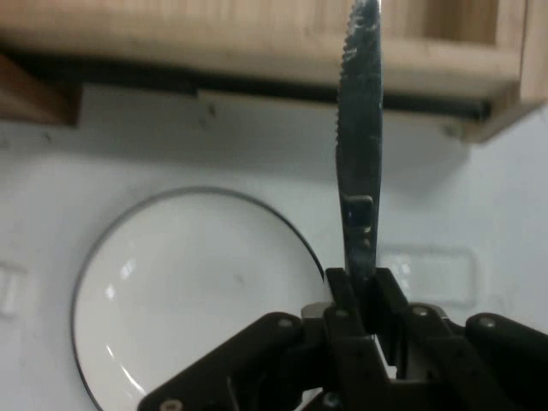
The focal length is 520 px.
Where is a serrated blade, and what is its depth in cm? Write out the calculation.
Position in the image: (360, 86)
Edge pixels: (337, 140), (381, 141)
Size in the image = √((381 - 337)² + (141 - 140)²) = 44 px
Real size ≈ 1.4 cm
Distance from the camera = focal length · real size / size in the image = 520 · 1.4 / 44 = 16.5 cm
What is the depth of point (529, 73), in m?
0.274
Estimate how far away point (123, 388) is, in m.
0.364
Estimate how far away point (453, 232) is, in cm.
37.3
